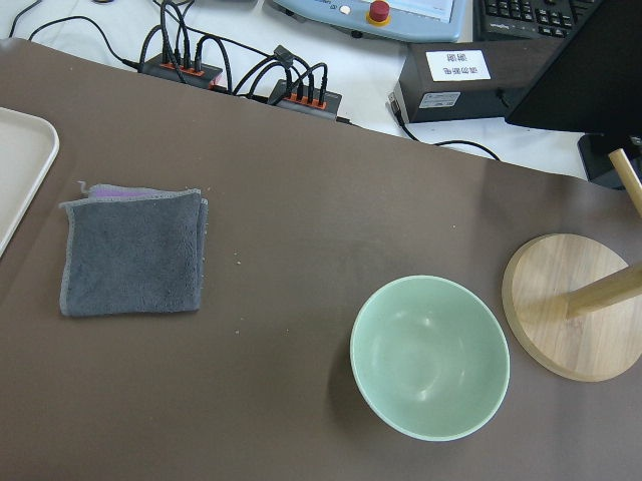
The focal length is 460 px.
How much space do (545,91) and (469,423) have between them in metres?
0.325

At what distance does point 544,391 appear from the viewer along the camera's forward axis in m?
0.437

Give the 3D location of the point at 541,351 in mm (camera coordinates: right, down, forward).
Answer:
(207, 107, 439)

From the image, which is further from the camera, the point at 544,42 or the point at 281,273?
the point at 544,42

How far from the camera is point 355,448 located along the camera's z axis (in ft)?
1.323

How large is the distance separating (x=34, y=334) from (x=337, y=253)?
11.31 inches

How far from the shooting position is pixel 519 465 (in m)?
0.410

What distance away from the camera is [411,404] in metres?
0.407

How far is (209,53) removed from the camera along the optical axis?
2.153 feet

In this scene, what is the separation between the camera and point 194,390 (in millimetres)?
409

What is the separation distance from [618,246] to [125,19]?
70.9 cm

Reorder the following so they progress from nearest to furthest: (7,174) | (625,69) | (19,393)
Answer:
(19,393), (625,69), (7,174)

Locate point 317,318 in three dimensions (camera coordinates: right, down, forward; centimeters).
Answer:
(-0.5, 7.6, 44.2)

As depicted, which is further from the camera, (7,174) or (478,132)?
(478,132)

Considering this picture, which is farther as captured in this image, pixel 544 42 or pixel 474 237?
pixel 544 42

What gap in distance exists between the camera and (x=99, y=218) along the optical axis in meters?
0.448

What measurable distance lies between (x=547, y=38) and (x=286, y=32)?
1.235 ft

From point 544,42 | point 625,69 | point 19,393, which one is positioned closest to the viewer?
point 19,393

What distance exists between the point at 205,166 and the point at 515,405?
0.386 metres

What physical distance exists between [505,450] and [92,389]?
367 millimetres

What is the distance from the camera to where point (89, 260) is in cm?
43.3

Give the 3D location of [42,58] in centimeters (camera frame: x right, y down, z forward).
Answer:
(-31.7, -20.4, 52.3)

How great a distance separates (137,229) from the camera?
449 millimetres
